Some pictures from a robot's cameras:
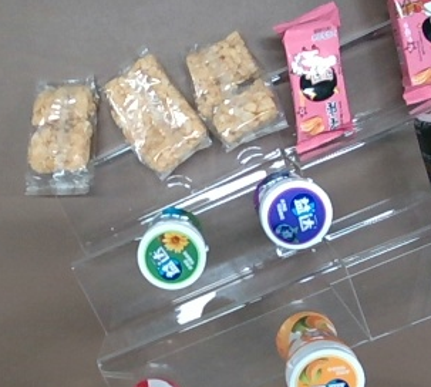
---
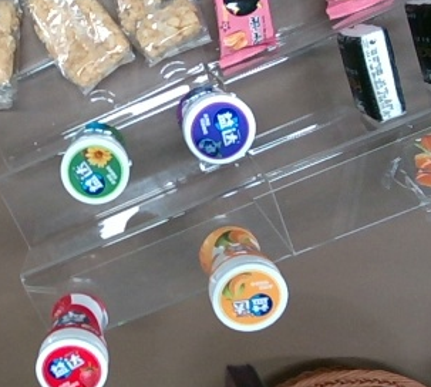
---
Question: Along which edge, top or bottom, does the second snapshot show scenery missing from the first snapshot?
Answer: Bottom.

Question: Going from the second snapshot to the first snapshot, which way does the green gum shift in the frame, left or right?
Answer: Right.

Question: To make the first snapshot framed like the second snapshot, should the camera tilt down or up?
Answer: Down.

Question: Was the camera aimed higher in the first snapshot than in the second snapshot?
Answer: Yes.

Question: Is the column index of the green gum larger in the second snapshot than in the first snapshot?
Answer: No.

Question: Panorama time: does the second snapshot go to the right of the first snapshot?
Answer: Yes.

